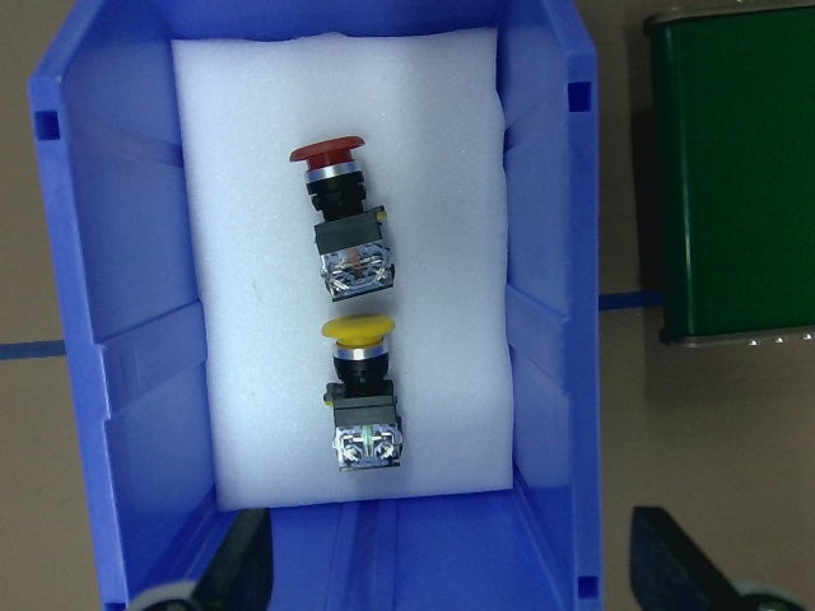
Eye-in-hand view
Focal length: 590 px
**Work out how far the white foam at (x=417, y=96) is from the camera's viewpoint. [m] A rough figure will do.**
0.31 m

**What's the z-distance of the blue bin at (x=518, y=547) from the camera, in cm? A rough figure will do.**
30 cm

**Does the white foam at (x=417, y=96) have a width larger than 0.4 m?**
nope

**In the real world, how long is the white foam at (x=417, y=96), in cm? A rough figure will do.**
26 cm

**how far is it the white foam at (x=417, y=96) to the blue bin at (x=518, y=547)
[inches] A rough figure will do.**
9 in

